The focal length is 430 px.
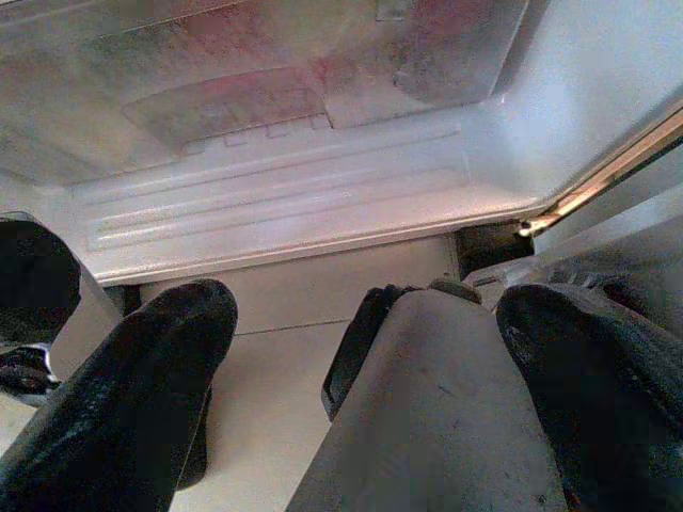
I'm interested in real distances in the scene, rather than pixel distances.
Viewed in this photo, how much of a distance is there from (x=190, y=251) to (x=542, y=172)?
0.353 metres

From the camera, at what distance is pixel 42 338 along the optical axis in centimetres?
30.8

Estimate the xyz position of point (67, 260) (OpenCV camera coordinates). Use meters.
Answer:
(-0.202, 0.007, 0.319)

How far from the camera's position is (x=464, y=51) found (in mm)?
340

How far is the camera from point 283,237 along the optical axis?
0.442 m

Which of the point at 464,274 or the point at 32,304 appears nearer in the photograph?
the point at 32,304

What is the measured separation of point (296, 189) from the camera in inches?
17.35

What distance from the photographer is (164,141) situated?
1.380 feet

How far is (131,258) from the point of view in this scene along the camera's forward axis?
46.8 cm

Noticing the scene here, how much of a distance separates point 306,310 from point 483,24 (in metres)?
0.358

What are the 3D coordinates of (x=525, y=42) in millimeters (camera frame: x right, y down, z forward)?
(144, -162, 335)

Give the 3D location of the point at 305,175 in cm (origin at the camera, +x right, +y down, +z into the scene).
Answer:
(-3.6, -7.6, 43.9)

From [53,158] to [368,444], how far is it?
1.492 ft

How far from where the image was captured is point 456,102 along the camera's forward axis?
41.3 centimetres

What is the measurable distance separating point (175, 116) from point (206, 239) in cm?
13.0

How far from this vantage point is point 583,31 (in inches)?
10.45

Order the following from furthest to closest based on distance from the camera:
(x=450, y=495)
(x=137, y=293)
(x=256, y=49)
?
(x=137, y=293) → (x=256, y=49) → (x=450, y=495)

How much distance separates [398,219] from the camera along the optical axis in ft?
1.395

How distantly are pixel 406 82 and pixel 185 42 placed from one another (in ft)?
0.606

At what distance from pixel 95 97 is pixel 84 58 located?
2.16 inches

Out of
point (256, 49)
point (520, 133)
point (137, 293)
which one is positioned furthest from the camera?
point (137, 293)

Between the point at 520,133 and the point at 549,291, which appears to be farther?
the point at 520,133

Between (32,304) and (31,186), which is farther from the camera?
(31,186)
